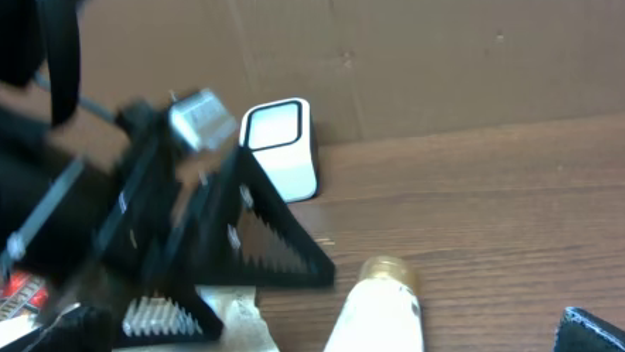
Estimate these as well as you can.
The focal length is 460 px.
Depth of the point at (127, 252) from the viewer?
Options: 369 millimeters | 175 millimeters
175 millimeters
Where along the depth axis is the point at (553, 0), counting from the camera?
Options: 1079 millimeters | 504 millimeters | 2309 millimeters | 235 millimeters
504 millimeters
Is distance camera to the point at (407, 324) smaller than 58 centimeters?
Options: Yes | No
Yes
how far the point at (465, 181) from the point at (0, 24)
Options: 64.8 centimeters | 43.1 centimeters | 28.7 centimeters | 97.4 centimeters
43.1 centimeters
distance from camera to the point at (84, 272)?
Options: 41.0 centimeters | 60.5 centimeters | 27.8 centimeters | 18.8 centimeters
18.8 centimeters
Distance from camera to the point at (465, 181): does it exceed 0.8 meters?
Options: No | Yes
No
